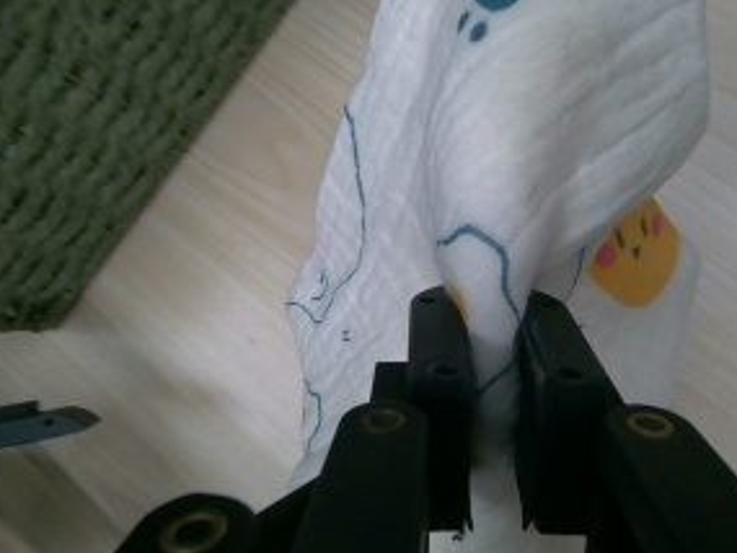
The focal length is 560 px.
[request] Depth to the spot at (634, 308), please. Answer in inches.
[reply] The camera is 5.0 inches from the spot at (634, 308).
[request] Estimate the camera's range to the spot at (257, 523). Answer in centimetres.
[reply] Approximately 6.0 centimetres.
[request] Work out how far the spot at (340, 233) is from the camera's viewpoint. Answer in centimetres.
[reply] About 14.3 centimetres.
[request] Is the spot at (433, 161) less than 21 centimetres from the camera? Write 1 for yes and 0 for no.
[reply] 1
